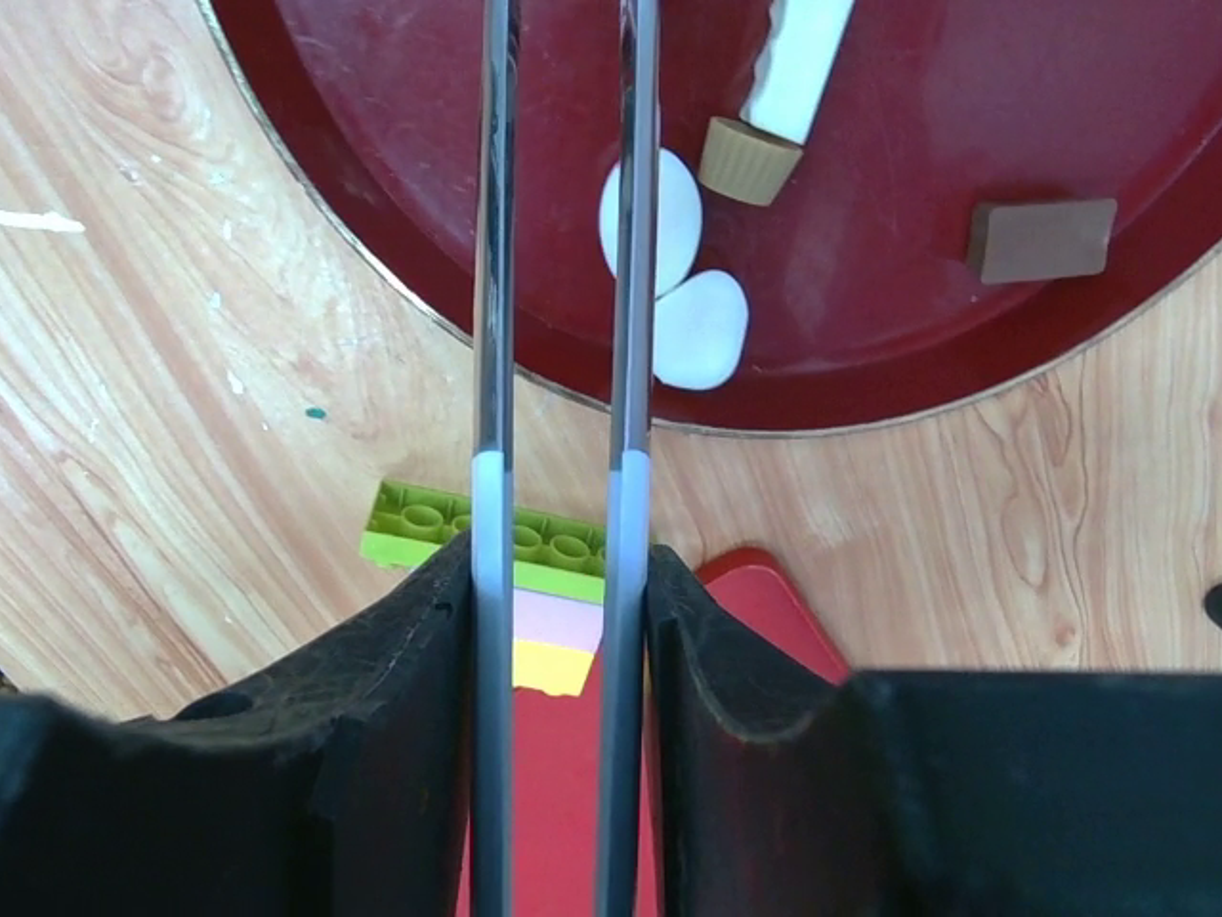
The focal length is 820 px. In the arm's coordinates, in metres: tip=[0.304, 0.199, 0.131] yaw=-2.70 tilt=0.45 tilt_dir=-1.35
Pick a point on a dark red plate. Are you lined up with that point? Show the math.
Dark red plate: pixel (1152, 104)
Where the gripper would land: (543, 383)
Offset right in the image ≈ 0.176 m
Offset up in the image ≈ 0.070 m
Image right, in the arm's axes = (cos(yaw), sin(yaw)) = (cos(-2.70), sin(-2.70)) = (-0.904, -0.427)
Image up, in the arm's axes = (-sin(yaw), cos(yaw)) = (0.427, -0.904)
Move = offset right · image right + offset up · image up = 0.176 · (-0.904, -0.427) + 0.070 · (0.427, -0.904) = (-0.129, -0.138) m
New position = tip + move = (0.304, 0.199) + (-0.129, -0.138) = (0.175, 0.061) m
Length of the move = √((-0.129)² + (-0.138)²) = 0.189 m
Lined up (within 0.02 m)? 0.189 ≥ 0.02, so no
